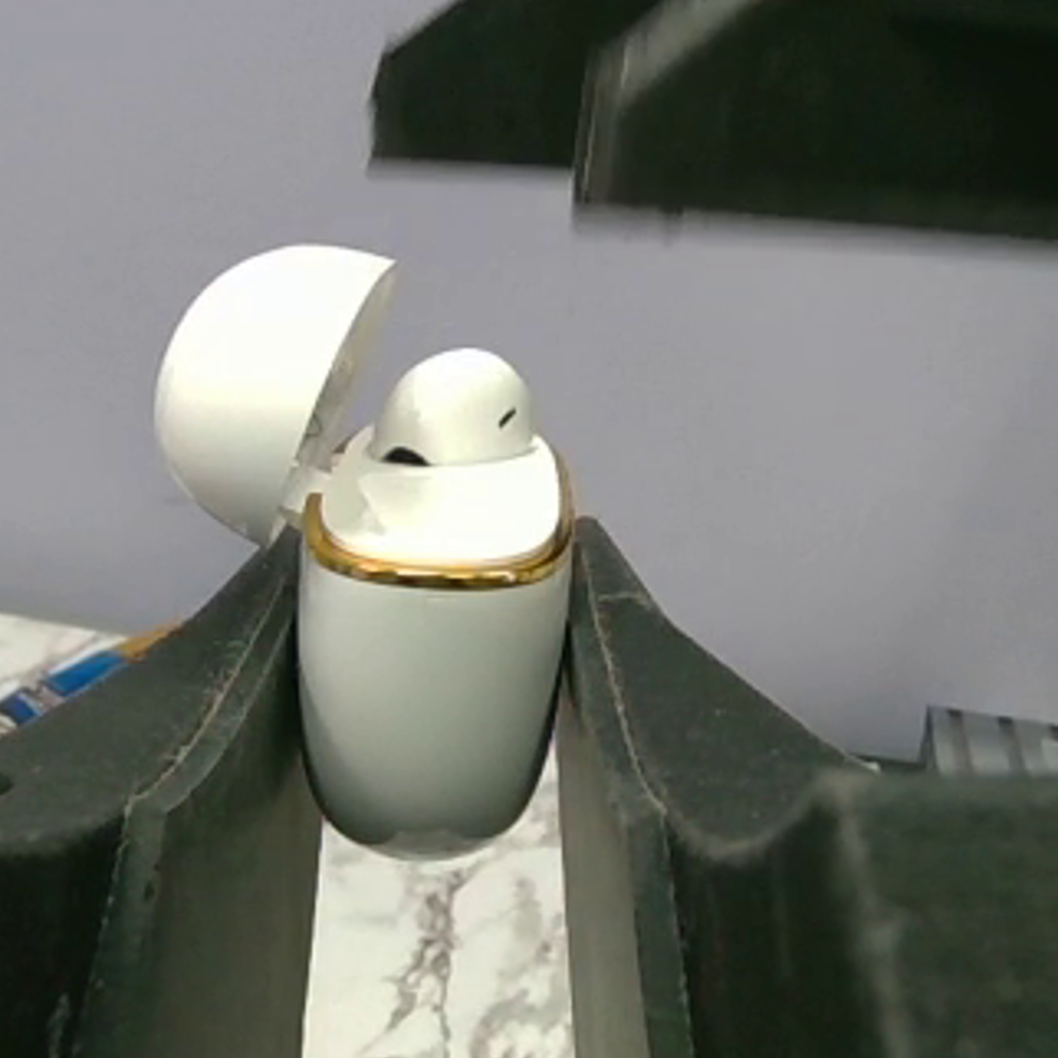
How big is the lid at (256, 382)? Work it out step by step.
Real span ≈ 2.9 cm
Opposite edges: (209, 509), (307, 248)
Span in pixels = √((307 − 209)² + (509 − 248)²) = 279 px
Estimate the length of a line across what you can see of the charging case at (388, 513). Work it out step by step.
Real span ≈ 6.1 cm
Opposite edges: (272, 253), (521, 812)
Span in pixels = √((521 − 272)² + (812 − 253)²) = 612 px
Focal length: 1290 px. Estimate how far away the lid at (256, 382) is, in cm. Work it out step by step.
Depth = focal length × real span ÷ span in pixels = 1290 × 2.9 ÷ 279 = 13.4 cm
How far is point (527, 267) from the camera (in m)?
0.734
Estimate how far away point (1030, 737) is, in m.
0.745
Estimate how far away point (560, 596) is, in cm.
11.7
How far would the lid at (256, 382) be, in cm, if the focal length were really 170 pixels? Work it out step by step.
Depth = focal length × real span ÷ span in pixels = 170 × 2.9 ÷ 279 = 1.8 cm
